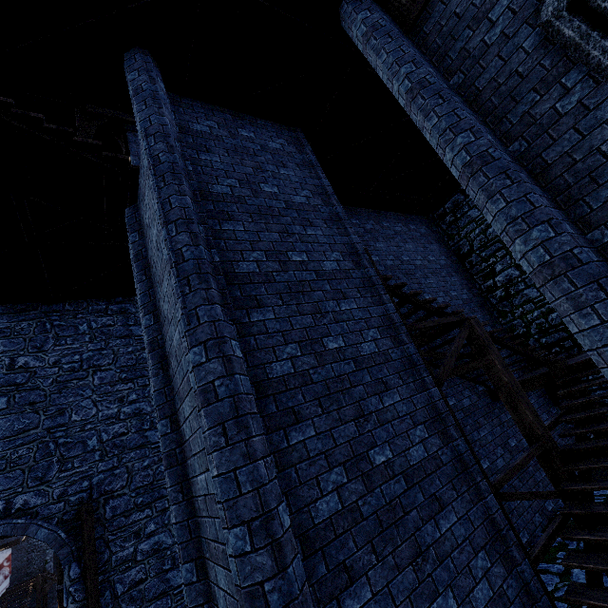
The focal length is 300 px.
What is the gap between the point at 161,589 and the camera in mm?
7352

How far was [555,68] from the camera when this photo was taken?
360 centimetres

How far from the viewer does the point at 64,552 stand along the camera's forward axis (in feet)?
22.7

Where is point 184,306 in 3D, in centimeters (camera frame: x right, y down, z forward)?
(-119, 2, 303)

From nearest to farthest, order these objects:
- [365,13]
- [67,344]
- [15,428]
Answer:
[365,13]
[15,428]
[67,344]

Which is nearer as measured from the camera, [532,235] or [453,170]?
[532,235]

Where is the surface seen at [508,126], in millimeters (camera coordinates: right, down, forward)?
(2723, -2356, 4043)

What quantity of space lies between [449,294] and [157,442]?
406 inches

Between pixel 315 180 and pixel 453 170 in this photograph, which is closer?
pixel 453 170

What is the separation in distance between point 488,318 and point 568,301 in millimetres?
8659

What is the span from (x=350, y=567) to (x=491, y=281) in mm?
10918

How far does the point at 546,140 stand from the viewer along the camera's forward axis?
12.2 ft

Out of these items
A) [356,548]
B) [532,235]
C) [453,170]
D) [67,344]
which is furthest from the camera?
[67,344]

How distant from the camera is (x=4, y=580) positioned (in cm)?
1975

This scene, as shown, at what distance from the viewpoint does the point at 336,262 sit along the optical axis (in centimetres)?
519

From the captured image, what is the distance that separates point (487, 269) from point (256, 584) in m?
11.9

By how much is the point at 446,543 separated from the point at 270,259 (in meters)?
4.16

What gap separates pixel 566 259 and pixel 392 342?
2397 millimetres

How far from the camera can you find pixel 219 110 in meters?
5.92

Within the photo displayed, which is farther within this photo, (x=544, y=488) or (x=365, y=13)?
(x=544, y=488)

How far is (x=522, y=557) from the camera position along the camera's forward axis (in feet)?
12.6

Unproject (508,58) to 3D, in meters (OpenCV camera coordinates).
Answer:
(2.68, -3.21, 3.98)

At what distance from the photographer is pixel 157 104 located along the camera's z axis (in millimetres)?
4277
